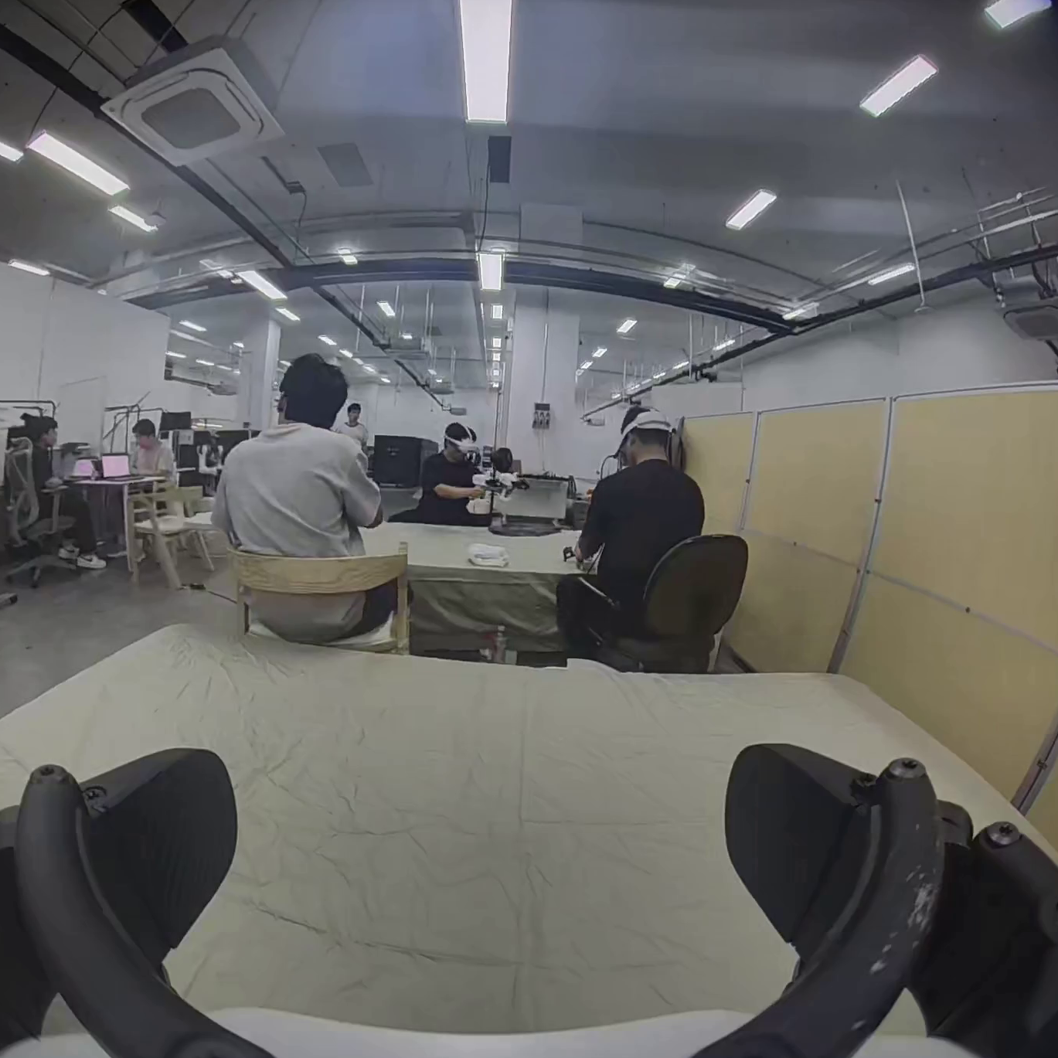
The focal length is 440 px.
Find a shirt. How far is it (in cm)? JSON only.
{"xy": [648, 505], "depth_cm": 139.8}
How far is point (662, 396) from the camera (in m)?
3.471
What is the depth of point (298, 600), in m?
1.071
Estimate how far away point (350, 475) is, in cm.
110.6
